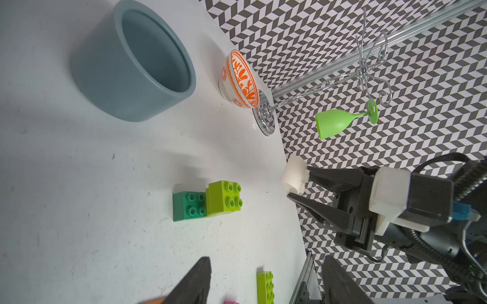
How much should the hand move in the plane perpendicular to the gripper's axis to point right at the grey-blue round cup @ (132, 69)? I need it in centimeters. Use a full sentence.
To aim the arm at the grey-blue round cup @ (132, 69), jog it 9.9 centimetres to the left and 9.0 centimetres up.
What is the separation between the fingertips and the lime green brick @ (224, 202)? I need it in centimeters. Use a full sentence.
Distance from the claw tips to the lime green brick @ (224, 202) is estimated at 11.8 centimetres.
fingertips to the grey-blue round cup @ (132, 69), forward component along the tool axis only? I need it in centimeters. Use a full sentence.
The forward offset of the grey-blue round cup @ (132, 69) from the gripper's fingertips along the gripper's axis is 8.9 centimetres.
